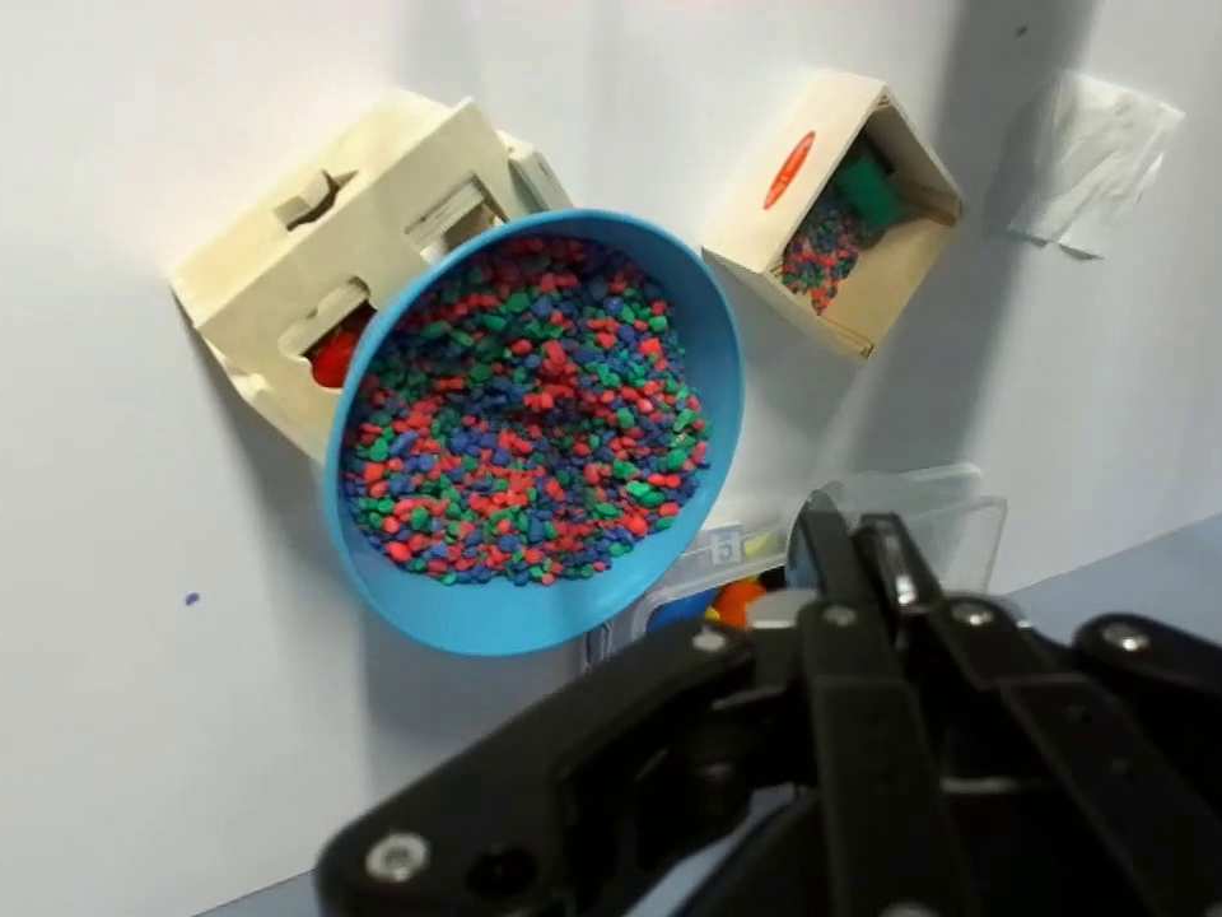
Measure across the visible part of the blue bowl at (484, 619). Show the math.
Physical size ≈ 17.2 cm
Opposite edges: (349, 575), (721, 290)
Size in pixels = √((721 − 349)² + (575 − 290)²) = 469 px
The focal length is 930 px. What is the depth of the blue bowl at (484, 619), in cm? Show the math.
Depth = focal length × physical size / size in pixels = 930 × 17.2 / 469 = 34.1 cm
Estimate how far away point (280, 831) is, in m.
0.595
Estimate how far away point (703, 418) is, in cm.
40.2
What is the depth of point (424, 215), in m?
0.348
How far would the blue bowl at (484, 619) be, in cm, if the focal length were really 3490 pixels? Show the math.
Depth = focal length × physical size / size in pixels = 3490 × 17.2 / 469 = 128.0 cm
